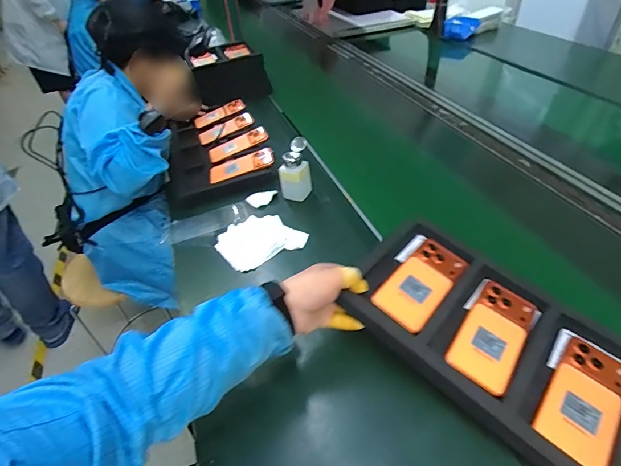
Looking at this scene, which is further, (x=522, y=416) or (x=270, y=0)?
(x=270, y=0)

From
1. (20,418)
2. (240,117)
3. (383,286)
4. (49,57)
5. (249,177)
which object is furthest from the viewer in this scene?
(49,57)

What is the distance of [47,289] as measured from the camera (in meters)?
1.382

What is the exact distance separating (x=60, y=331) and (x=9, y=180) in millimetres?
607

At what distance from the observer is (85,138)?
80.4cm

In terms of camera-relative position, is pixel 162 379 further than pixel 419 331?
No

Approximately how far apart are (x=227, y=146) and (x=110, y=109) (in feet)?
0.936

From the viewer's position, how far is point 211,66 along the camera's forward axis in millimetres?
1199

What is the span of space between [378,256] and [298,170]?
32.8 cm

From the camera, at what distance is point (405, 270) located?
0.545 m

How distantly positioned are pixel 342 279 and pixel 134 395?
0.261 meters

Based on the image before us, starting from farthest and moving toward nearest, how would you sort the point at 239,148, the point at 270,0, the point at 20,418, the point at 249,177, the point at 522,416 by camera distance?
1. the point at 270,0
2. the point at 239,148
3. the point at 249,177
4. the point at 522,416
5. the point at 20,418

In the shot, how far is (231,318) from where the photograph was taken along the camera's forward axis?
1.430 ft

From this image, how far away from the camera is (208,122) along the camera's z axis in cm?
115.0

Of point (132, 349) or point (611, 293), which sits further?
point (611, 293)

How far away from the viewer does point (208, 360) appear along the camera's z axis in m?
0.410

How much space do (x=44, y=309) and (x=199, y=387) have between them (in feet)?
4.332

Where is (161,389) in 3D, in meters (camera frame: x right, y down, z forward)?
(-0.154, 0.162, 0.384)

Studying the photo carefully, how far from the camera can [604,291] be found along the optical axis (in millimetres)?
1152

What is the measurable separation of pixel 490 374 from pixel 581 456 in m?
0.114

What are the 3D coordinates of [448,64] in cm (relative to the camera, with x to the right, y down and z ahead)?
(68.6, -83.6, 184.1)

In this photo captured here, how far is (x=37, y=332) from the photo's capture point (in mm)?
1407

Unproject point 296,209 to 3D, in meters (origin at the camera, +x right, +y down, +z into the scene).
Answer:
(-0.032, -0.054, 0.840)
